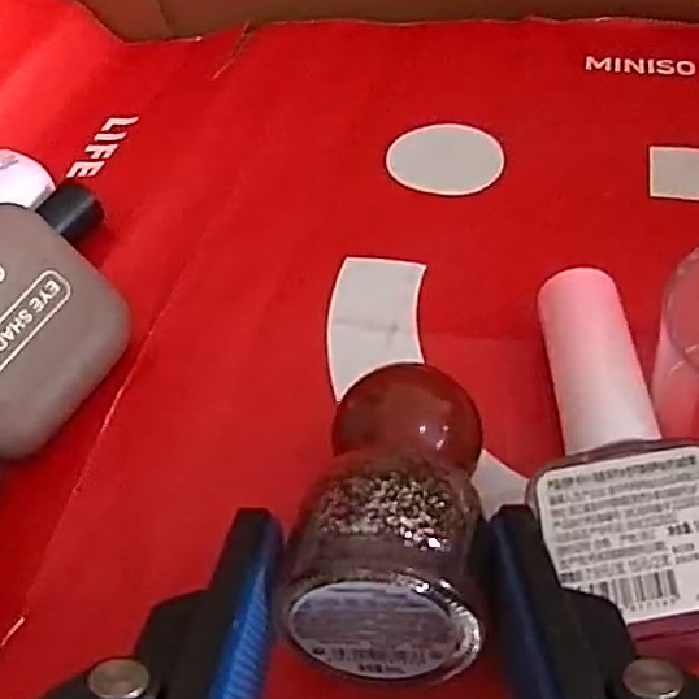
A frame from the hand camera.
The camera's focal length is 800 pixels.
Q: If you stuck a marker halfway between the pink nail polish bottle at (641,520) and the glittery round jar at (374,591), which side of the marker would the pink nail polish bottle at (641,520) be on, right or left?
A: right
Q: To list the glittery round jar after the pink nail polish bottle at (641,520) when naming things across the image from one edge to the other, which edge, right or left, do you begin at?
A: right
